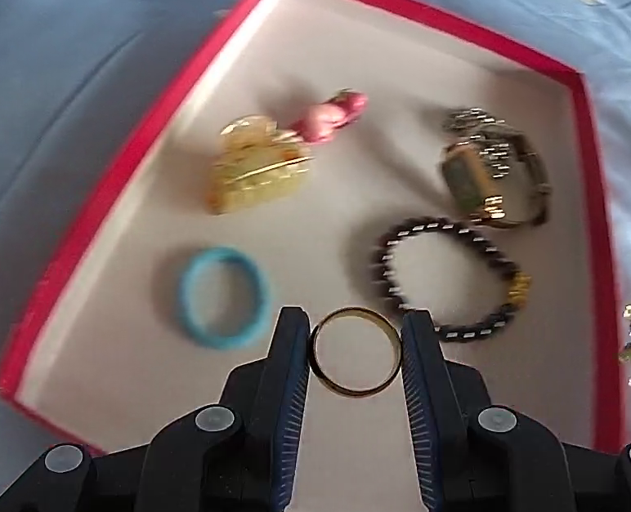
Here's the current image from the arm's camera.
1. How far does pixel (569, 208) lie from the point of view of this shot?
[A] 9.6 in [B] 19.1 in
A
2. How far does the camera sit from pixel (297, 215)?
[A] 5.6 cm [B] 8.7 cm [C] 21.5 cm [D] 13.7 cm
C
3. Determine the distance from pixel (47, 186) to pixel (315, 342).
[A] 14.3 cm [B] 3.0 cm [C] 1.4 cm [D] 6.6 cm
A
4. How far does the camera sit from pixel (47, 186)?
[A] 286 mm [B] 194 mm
B
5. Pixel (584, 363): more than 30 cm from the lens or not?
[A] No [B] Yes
A
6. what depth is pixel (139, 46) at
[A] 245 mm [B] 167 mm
A
